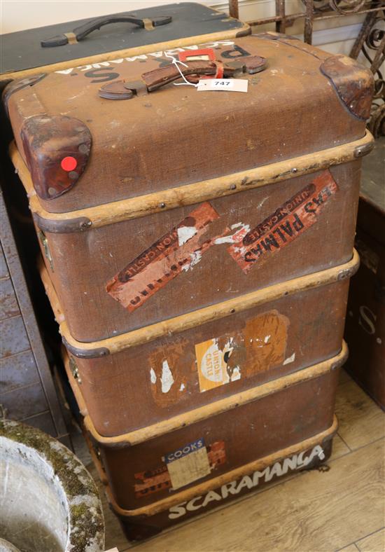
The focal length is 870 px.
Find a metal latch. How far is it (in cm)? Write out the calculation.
Pixel: (46, 248)
Opposite edges: (40, 230), (52, 271)
Span in pixels = √((52 − 40)² + (271 − 230)²) = 43 px
Real span ≈ 7.2 cm
Depth = focal length × real span / span in pixels = 870 × 7.2 / 43 = 145.7 cm
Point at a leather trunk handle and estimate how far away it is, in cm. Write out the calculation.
Pixel: (174, 75)
Opposite edges: (99, 92), (265, 59)
Span in pixels = √((265 − 99)² + (92 − 59)²) = 169 px
Real span ≈ 26.0 cm
Depth = focal length × real span / span in pixels = 870 × 26.0 / 169 = 133.8 cm
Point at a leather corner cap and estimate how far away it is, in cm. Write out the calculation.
Pixel: (55, 153)
Opposite edges: (54, 198), (55, 115)
Span in pixels = √((55 − 54)² + (198 − 115)²) = 83 px
Real span ≈ 11.6 cm
Depth = focal length × real span / span in pixels = 870 × 11.6 / 83 = 121.6 cm
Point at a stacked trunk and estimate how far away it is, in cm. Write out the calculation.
Pixel: (197, 264)
Opposite edges: (194, 513), (204, 47)
Span in pixels = √((204 − 194)² + (513 − 47)²) = 466 px
Real span ≈ 74.5 cm
Depth = focal length × real span / span in pixels = 870 × 74.5 / 466 = 139.1 cm
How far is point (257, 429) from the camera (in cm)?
167.2
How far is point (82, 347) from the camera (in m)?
1.387
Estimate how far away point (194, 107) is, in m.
1.280
